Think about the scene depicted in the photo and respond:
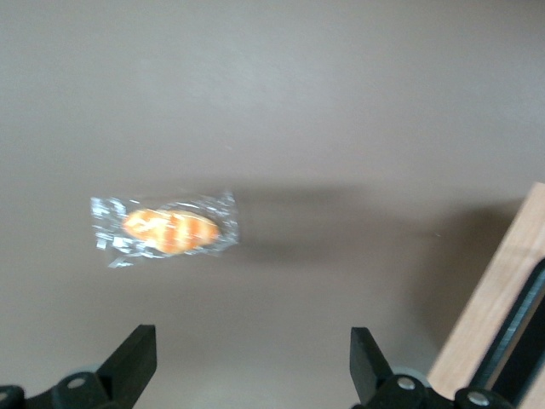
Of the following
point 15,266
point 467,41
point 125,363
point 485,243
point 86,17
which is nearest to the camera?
point 125,363

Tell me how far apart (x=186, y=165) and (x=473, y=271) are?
1.617ft

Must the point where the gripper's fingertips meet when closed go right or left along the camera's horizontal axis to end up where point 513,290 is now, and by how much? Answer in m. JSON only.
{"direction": "right", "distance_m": 0.224}

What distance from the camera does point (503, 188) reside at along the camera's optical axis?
515mm

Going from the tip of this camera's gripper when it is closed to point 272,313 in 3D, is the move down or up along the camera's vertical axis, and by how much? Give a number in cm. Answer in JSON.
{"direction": "down", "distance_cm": 11.9}

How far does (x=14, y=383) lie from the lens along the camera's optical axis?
537mm

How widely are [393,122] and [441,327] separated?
36.1 cm

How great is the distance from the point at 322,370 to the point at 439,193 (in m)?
0.355

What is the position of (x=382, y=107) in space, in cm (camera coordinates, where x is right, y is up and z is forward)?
(15.5, 14.6, 47.4)

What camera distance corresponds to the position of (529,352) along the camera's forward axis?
26.0cm

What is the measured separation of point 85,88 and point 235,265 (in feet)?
1.067

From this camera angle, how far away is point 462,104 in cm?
47.9

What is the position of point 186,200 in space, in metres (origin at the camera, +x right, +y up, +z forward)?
(-0.129, 0.013, 0.484)

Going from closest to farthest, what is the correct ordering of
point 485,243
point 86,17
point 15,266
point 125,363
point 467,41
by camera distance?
point 125,363 < point 86,17 < point 467,41 < point 15,266 < point 485,243

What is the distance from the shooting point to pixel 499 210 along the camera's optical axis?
52.3cm

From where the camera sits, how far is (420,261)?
0.535 m

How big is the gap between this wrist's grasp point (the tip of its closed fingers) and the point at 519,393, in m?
0.243

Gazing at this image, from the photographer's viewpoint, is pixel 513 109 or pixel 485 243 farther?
pixel 485 243

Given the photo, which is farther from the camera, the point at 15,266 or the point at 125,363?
the point at 15,266

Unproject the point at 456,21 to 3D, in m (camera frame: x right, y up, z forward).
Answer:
(0.249, 0.258, 0.452)

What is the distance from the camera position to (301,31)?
0.443 meters

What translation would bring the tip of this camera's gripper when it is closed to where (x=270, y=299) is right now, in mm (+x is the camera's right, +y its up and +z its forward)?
(5, -93, 370)

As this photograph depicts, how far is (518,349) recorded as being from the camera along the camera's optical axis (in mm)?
265

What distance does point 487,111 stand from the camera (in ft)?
1.589

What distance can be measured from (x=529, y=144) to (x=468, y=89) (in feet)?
0.438

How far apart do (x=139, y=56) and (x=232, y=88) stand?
128 millimetres
